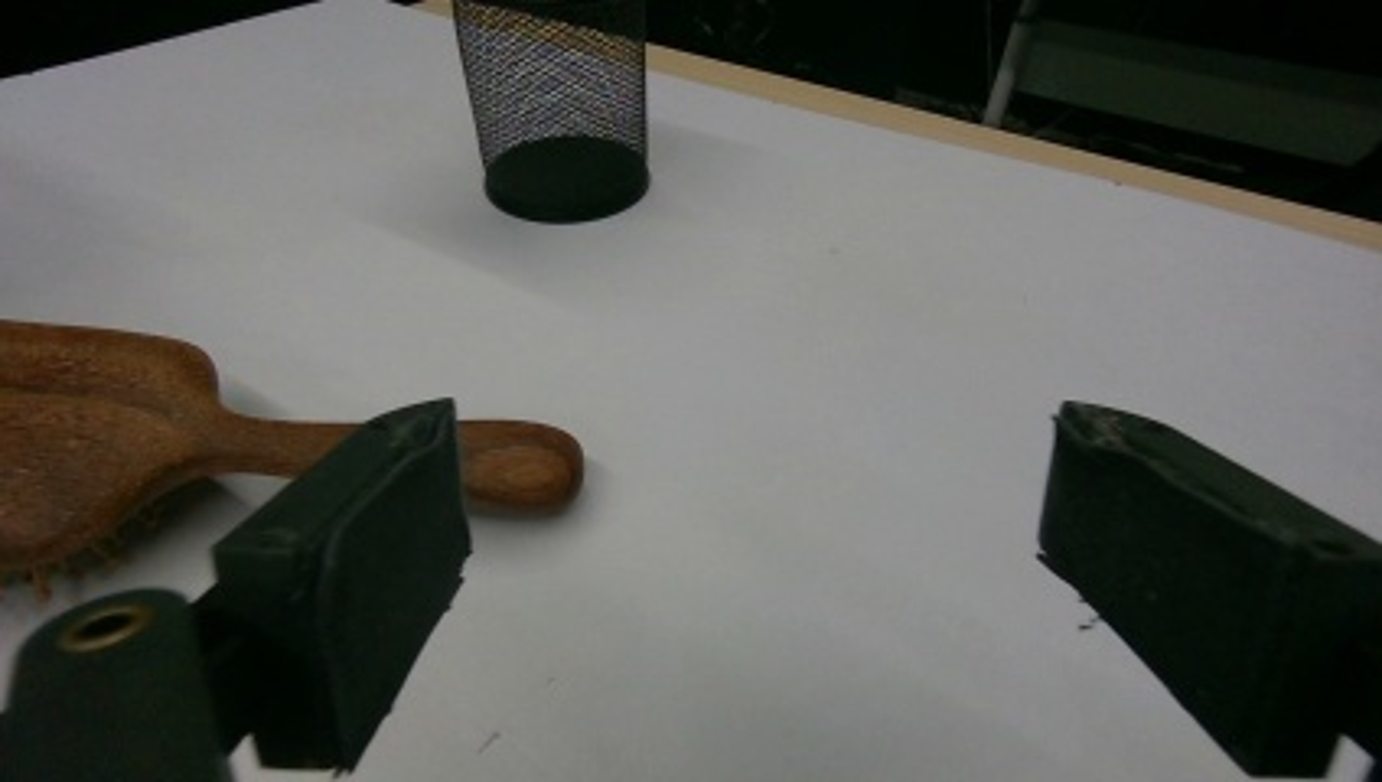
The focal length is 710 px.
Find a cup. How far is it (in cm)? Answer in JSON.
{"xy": [555, 63], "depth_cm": 28.2}
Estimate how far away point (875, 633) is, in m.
0.185
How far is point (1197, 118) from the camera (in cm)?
134.3
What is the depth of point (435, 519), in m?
0.081
